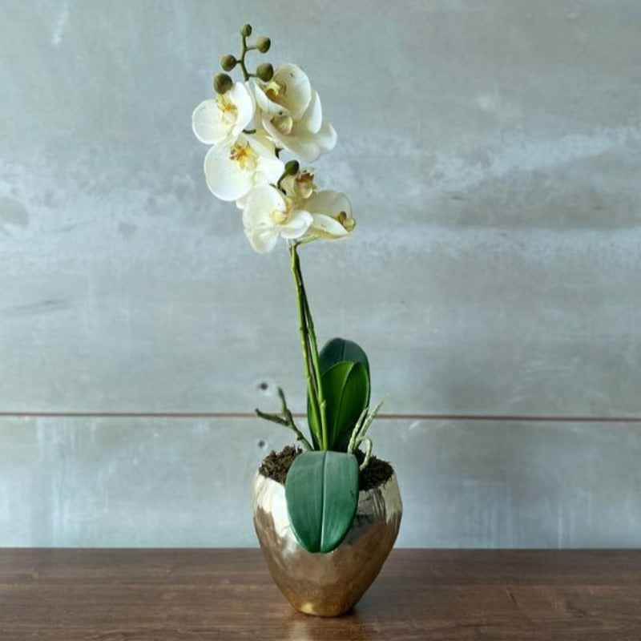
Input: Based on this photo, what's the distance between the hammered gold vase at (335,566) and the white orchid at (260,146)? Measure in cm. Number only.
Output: 35.7
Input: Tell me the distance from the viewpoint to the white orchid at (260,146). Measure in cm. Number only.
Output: 100.4
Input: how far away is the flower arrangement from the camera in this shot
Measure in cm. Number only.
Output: 101.0
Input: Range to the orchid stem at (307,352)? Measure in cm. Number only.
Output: 106.1
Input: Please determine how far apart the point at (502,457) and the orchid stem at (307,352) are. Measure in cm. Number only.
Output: 29.6
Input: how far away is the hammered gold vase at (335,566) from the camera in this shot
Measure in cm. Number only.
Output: 103.8
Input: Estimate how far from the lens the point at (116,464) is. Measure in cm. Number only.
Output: 124.5
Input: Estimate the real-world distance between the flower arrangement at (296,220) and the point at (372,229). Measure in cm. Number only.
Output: 23.4
